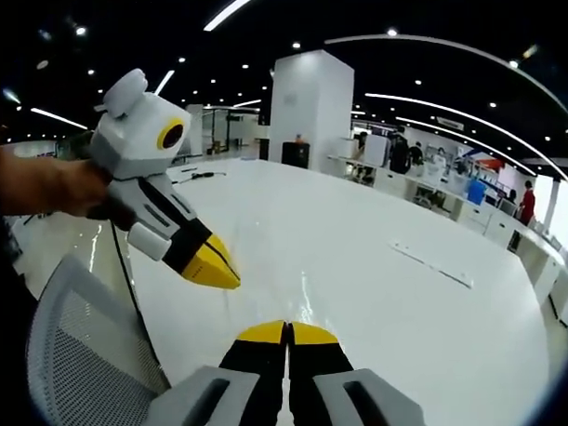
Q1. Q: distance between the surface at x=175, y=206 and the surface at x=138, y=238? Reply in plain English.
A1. The Euclidean distance from the surface at x=175, y=206 to the surface at x=138, y=238 measures 2.1 in.

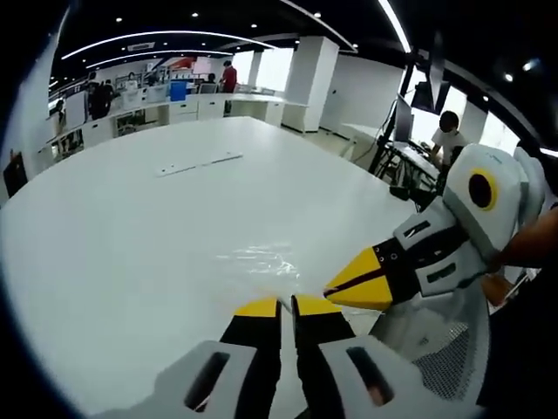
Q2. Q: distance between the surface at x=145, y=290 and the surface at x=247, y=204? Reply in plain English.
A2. The Euclidean distance from the surface at x=145, y=290 to the surface at x=247, y=204 measures 10.8 in.

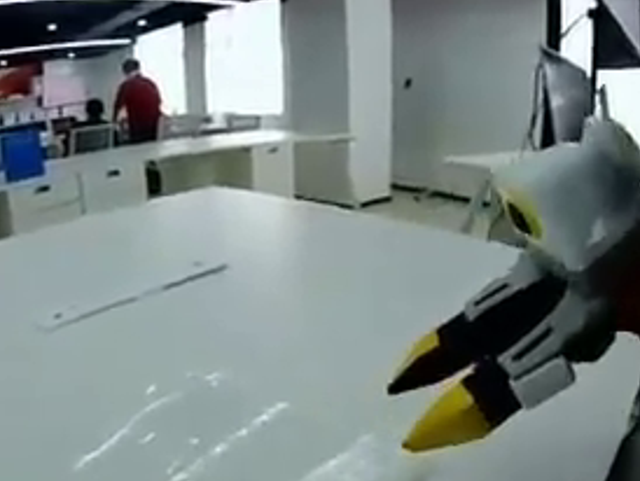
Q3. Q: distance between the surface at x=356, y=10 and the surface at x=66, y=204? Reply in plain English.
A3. The Euclidean distance from the surface at x=356, y=10 to the surface at x=66, y=204 measures 128.2 in.

